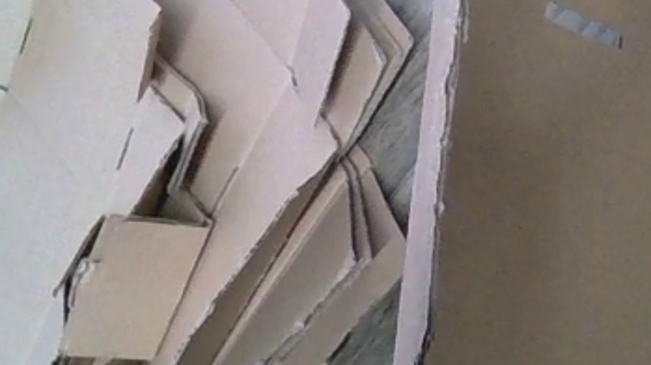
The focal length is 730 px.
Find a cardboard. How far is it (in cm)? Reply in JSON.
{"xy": [127, 287], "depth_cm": 37.1}
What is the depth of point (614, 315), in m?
0.180
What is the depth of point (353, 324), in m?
0.293
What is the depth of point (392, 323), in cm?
30.5
